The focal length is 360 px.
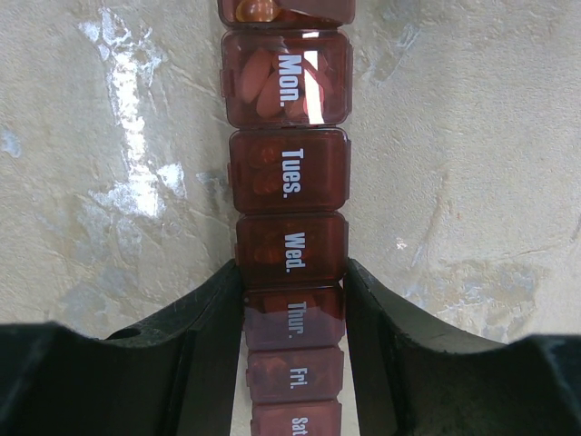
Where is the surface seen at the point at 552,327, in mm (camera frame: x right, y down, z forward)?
(141, 58, 195)

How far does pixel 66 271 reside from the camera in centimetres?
14.0

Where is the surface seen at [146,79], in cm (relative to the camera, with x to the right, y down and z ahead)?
(-5.2, -5.0, 12.2)

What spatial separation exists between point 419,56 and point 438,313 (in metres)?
0.120

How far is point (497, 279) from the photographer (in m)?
0.177

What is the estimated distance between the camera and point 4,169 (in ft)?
0.408

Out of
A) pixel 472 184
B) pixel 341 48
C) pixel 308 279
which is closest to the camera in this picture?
pixel 341 48

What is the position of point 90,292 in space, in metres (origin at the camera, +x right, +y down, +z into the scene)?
(-0.085, 0.028, 0.145)

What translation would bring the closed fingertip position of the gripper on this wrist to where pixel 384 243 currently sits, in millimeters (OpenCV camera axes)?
(40, -9, 10)

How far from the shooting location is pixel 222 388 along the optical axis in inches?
3.90

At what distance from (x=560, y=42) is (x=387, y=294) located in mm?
128

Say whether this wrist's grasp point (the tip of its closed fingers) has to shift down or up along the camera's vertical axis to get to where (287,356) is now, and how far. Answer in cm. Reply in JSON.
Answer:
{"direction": "down", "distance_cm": 3.5}

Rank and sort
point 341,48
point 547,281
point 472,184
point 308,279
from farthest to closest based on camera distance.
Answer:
point 547,281, point 472,184, point 308,279, point 341,48

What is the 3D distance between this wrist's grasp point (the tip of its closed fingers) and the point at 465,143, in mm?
88

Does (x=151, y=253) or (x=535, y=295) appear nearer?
(x=151, y=253)

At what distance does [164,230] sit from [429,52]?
0.405 ft

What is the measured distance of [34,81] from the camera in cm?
11.7

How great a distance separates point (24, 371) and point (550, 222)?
0.203 meters

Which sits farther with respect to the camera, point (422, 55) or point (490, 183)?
point (490, 183)

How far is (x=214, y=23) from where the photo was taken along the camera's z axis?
4.71 inches

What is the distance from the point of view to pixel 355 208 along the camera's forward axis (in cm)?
15.2

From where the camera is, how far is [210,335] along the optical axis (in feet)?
0.271

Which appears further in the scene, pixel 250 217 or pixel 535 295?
pixel 535 295

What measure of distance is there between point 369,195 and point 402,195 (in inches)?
0.60

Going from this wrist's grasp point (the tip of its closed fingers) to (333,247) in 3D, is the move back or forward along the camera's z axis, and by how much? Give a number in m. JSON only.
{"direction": "back", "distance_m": 0.020}

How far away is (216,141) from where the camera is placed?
13.3 centimetres
